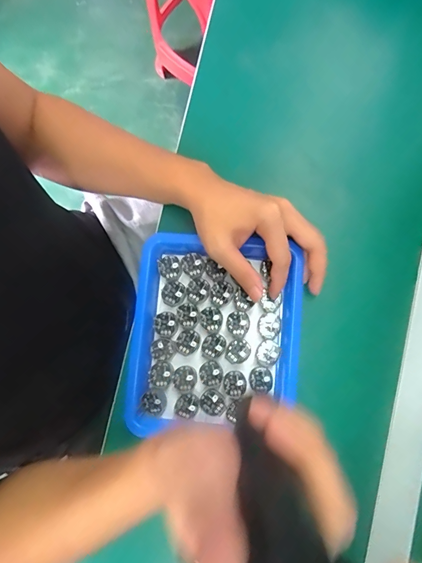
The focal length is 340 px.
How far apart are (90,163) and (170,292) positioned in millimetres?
168

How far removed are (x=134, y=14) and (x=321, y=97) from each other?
1.30 metres

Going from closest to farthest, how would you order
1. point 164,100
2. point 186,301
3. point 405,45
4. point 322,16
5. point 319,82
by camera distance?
point 186,301 → point 405,45 → point 322,16 → point 319,82 → point 164,100

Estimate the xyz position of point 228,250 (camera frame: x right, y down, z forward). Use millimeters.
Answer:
(16, -28, 326)

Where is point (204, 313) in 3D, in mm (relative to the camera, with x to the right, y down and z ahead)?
(-7, 36, 375)

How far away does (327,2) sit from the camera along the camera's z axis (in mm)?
580

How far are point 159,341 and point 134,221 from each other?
0.21 m

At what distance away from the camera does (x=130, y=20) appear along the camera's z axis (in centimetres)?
155.9

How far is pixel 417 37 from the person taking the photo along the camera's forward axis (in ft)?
1.53

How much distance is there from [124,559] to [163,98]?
142.9 centimetres

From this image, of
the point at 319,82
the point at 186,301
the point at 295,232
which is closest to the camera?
the point at 295,232

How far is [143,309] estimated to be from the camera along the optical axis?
1.253 ft

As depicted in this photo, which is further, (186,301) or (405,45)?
(405,45)

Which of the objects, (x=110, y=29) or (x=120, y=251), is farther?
(x=110, y=29)

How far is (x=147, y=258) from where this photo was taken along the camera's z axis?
37.9 cm

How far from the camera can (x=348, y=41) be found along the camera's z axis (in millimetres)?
577

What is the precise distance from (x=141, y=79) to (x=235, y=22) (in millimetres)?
748

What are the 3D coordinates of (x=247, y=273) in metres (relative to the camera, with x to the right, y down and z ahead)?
(0.035, -0.007, 0.332)

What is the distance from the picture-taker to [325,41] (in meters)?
0.61

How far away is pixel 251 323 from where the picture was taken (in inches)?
14.49

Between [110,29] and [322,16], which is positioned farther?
[110,29]

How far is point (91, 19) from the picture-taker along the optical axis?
1.62 m

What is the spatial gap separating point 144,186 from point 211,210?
9.6cm
